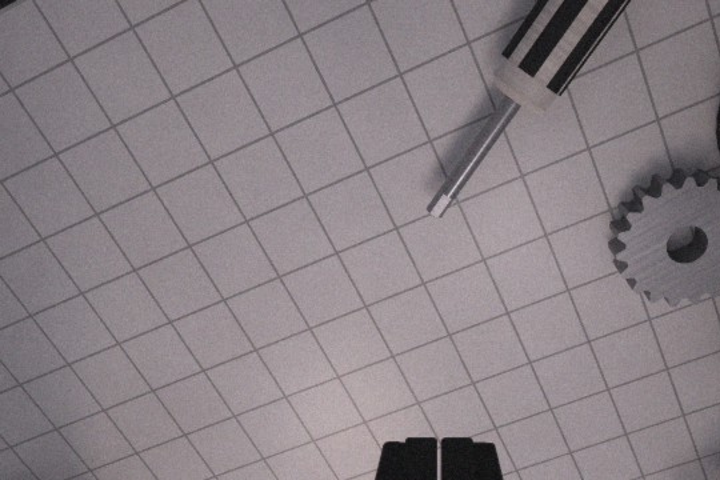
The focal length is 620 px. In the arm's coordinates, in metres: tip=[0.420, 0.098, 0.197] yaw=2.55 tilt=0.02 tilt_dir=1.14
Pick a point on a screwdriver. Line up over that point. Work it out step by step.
Screwdriver: at (535, 74)
Spot straight below the gripper: (438, 216)
Offset right in the picture ≈ 0.033 m
Offset up in the picture ≈ 0.061 m
Picture right, in the arm's axes = (cos(yaw), sin(yaw)) = (cos(2.55), sin(2.55)) = (-0.830, 0.558)
Picture up, in the arm's axes = (-sin(yaw), cos(yaw)) = (-0.558, -0.830)
Move = offset right * picture right + offset up * picture up = 0.033 * (-0.830, 0.558) + 0.061 * (-0.558, -0.830) = (-0.061, -0.032) m
Goal = tip + move = (0.420, 0.098) + (-0.061, -0.032) = (0.359, 0.066) m
Length of the move = sqrt((-0.061)^2 + (-0.032)^2) = 0.069 m
Already lined up (within 0.02 m)? 0.069 >= 0.02, so no
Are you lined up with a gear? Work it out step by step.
Gear: at (707, 244)
Spot straight below the gripper: (438, 216)
Offset right in the picture ≈ 0.107 m
Offset up in the picture ≈ -0.007 m
Picture right, in the arm's axes = (cos(yaw), sin(yaw)) = (cos(2.55), sin(2.55)) = (-0.830, 0.558)
Picture up, in the arm's axes = (-sin(yaw), cos(yaw)) = (-0.558, -0.830)
Move = offset right * picture right + offset up * picture up = 0.107 * (-0.830, 0.558) + (-0.007) * (-0.558, -0.830) = (-0.085, 0.066) m
Goal = tip + move = (0.420, 0.098) + (-0.085, 0.066) = (0.335, 0.164) m
Length of the move = sqrt((-0.085)^2 + 0.066^2) = 0.108 m
Lined up (within 0.02 m)? 0.108 >= 0.02, so no
